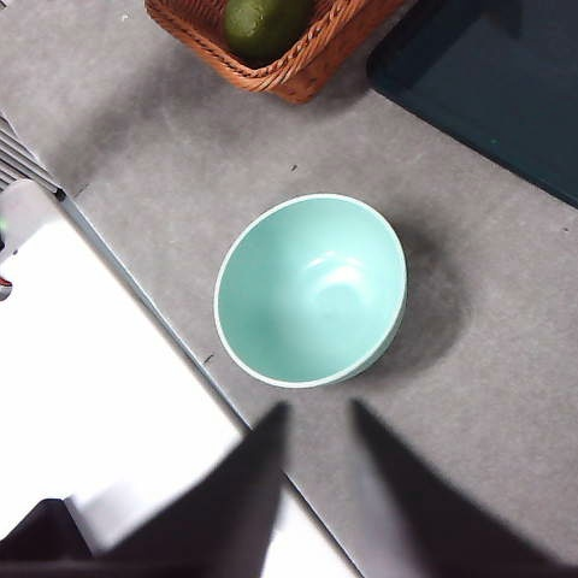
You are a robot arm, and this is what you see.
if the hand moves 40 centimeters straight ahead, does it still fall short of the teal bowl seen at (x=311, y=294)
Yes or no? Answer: No
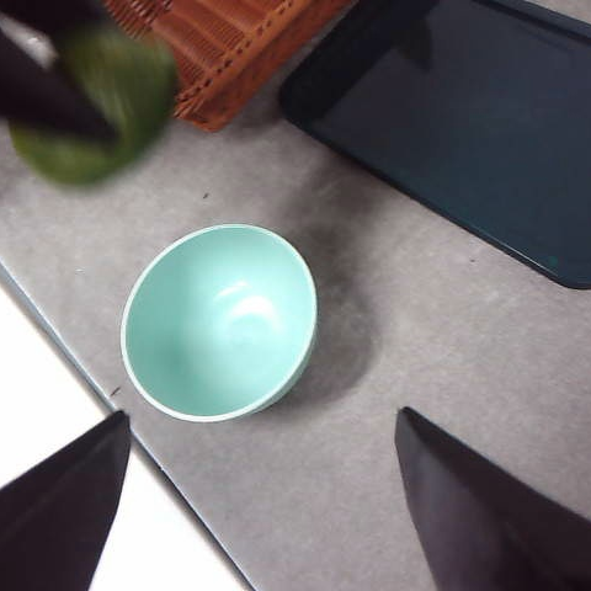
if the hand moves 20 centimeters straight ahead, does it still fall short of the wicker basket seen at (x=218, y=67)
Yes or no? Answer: Yes
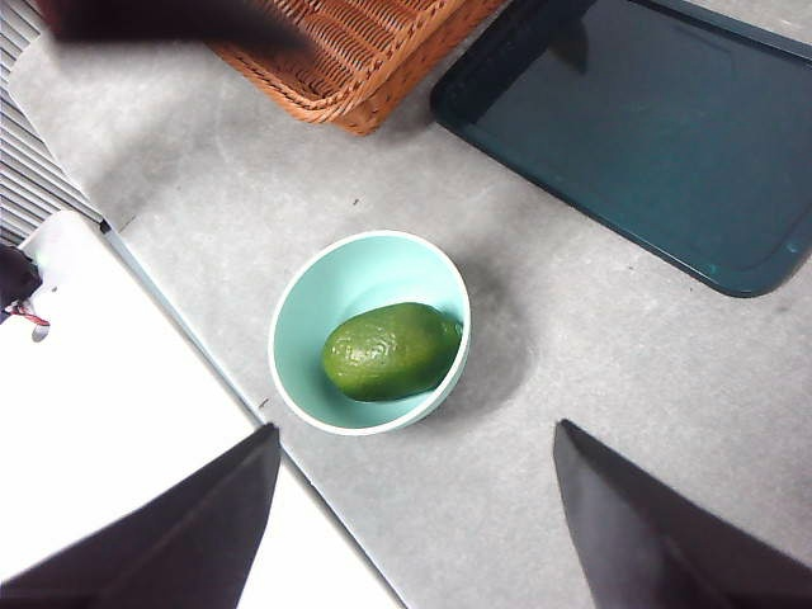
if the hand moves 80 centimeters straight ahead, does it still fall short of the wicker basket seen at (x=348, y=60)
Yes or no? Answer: No
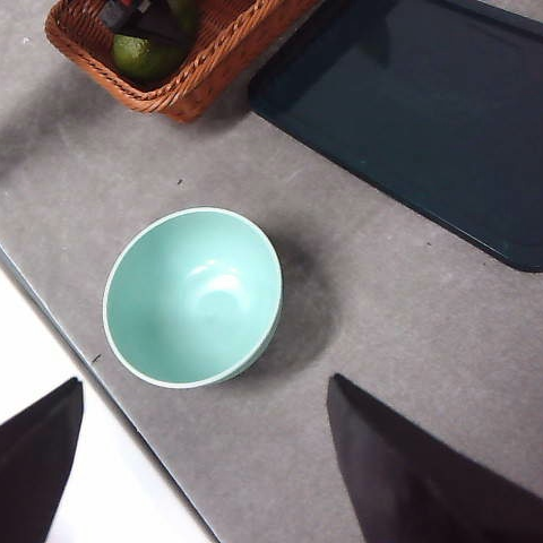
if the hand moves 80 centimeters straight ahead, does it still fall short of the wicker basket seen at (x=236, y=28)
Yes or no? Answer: No
